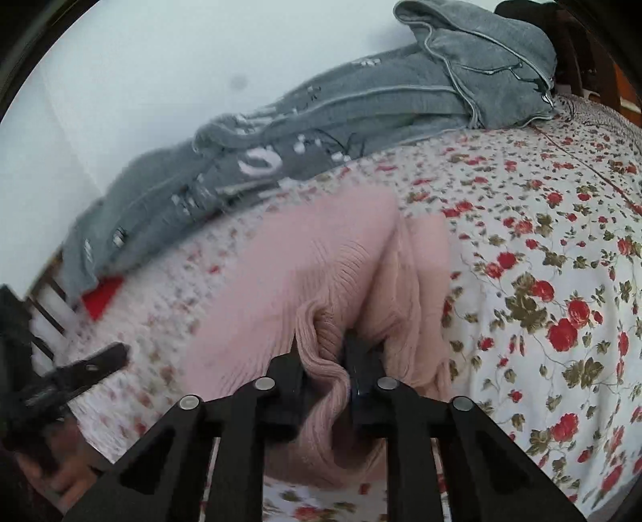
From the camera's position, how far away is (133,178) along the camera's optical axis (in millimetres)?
538

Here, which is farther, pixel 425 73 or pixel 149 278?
pixel 149 278

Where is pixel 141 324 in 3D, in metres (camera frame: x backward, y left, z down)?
(-0.383, 0.366, 0.101)

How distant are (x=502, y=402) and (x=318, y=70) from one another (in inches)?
34.30

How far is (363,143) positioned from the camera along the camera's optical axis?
17.39 inches

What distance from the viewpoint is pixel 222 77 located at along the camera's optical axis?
1.932ft

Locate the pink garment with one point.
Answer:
(321, 261)

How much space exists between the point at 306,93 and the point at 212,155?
0.284 meters

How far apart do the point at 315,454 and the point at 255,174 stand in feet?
1.717

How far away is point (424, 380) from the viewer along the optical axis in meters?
0.112

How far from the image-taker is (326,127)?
1.417 ft

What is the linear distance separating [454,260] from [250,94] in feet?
2.710

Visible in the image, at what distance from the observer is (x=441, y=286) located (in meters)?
0.142

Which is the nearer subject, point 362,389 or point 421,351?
point 362,389

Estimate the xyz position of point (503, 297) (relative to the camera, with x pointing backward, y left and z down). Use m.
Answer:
(-0.134, -0.118, 0.016)

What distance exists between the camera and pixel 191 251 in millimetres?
535

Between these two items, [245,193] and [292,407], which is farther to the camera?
[245,193]

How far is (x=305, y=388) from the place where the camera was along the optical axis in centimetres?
8.1
